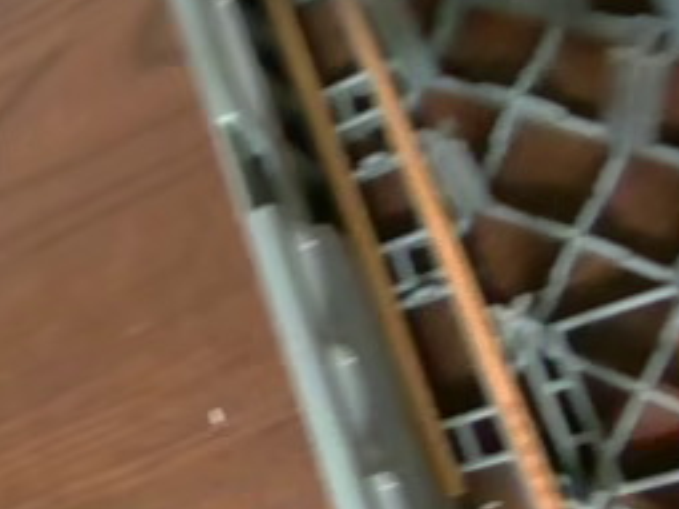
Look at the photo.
How much is the distance from the surface at (182, 489) to the surface at (11, 182)?
Answer: About 17.0 cm.
How much is the distance from the surface at (323, 174) to the surface at (477, 441)?
Answer: About 11.1 cm.
How much is the distance from the surface at (225, 86) to the surface at (477, 211)?
Answer: About 11.0 cm.
How far does the camera sit from the surface at (477, 441)?
Answer: That's 31.2 cm.
Which object lies further away from the lens, the surface at (477, 211) or the surface at (6, 155)?
Answer: The surface at (6, 155) is farther.
how far away is the surface at (225, 86) from the camera in this shot
Answer: Maybe 26.7 cm.
Is the camera closer to the surface at (323, 174) than to the surface at (11, 182)? (yes/no)
Answer: Yes
